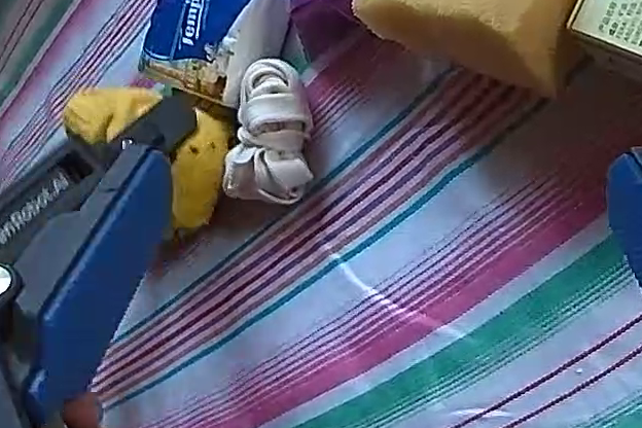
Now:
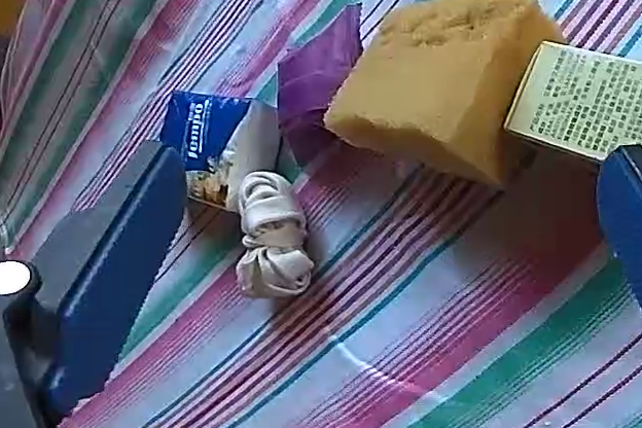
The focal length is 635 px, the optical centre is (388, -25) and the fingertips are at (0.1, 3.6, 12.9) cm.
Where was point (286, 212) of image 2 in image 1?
[291, 113]
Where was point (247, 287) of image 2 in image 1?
[237, 190]
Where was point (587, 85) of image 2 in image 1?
out of view
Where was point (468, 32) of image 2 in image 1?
out of view
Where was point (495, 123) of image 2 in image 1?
[557, 20]
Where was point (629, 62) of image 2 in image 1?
out of view
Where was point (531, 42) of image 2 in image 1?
out of view
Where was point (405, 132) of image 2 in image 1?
[453, 21]
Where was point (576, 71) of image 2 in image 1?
out of view
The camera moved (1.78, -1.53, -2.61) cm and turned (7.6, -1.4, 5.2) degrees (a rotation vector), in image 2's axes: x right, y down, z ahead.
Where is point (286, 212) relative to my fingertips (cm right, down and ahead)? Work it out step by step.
In image 1: (291, 113)
Lens distortion: too large to triangulate
Depth ≈ 24.0 cm
Right of the camera ≈ -4.1 cm
Down from the camera ≈ 9.5 cm
From the fingertips = (right, down, depth) − fingertips = (-4.1, 9.5, 24.0) − (0.1, 3.6, 12.9) = (-4.2, 5.9, 11.1) cm
Is that point where the fingertips would close? no
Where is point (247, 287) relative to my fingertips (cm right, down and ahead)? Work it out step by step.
In image 1: (237, 190)
Lens distortion: too large to triangulate
Depth ≈ 23.3 cm
Right of the camera ≈ -5.8 cm
Down from the camera ≈ 12.8 cm
From the fingertips = (right, down, depth) − fingertips = (-5.8, 12.8, 23.3) − (0.1, 3.6, 12.9) = (-5.9, 9.2, 10.4) cm
Is that point where the fingertips would close? no
